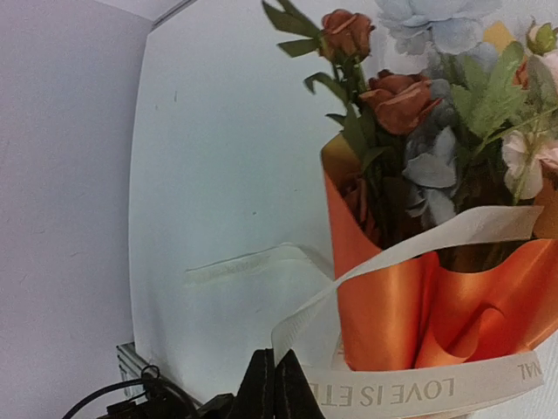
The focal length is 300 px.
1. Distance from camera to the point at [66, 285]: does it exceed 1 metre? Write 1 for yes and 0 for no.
0
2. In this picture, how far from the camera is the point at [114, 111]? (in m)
0.550 metres.
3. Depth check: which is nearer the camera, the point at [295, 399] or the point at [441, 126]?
The point at [295, 399].
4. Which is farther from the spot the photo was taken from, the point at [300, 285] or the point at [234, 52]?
The point at [234, 52].
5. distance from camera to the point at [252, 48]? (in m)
0.357 metres.
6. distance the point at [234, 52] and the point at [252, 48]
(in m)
0.033 metres.
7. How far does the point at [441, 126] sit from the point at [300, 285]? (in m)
0.213 metres.
